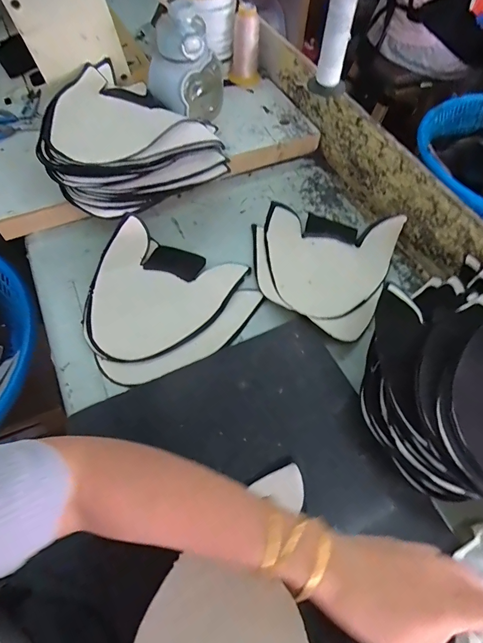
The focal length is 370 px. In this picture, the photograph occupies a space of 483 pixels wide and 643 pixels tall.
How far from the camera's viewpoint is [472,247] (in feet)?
1.529

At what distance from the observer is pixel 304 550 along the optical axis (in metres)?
0.262

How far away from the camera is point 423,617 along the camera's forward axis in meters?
0.240

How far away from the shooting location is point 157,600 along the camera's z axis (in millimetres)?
309

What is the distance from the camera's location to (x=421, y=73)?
53.41 inches

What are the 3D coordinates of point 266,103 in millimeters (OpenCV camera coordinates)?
(48, -414, 706)

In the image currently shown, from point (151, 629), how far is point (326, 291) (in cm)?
41.9

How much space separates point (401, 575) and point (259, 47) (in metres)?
0.837

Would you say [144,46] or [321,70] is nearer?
[321,70]

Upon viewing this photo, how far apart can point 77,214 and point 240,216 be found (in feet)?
0.845

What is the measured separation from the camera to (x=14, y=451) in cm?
25.5

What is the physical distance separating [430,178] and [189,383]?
0.408 metres

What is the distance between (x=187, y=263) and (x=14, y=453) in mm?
336

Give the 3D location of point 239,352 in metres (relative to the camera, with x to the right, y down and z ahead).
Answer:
(-0.002, 0.037, 0.437)

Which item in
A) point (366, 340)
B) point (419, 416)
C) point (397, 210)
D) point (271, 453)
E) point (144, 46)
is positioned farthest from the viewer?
point (144, 46)

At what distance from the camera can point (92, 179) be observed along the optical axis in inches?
19.80

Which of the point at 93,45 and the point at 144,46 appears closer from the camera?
the point at 93,45

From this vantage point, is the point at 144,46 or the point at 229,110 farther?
the point at 144,46

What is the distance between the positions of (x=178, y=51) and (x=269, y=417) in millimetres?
536

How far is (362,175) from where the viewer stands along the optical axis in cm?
61.2

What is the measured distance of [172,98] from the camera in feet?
1.924

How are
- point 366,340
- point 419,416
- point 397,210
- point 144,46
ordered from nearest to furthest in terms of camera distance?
1. point 419,416
2. point 366,340
3. point 397,210
4. point 144,46

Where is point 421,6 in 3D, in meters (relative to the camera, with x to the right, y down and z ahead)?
(0.585, -1.023, 1.208)
